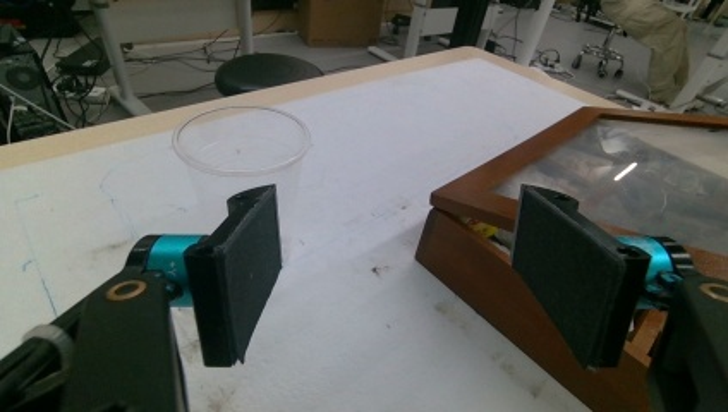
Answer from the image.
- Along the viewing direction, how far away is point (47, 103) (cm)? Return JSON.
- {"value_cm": 128.6}
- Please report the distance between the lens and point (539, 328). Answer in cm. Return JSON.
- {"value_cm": 21.2}
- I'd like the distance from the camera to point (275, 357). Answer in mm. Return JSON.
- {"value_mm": 206}
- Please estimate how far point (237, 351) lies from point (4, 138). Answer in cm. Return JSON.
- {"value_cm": 153.1}
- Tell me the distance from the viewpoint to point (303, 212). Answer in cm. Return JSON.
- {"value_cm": 29.9}
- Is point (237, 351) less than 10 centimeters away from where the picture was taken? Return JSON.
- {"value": true}
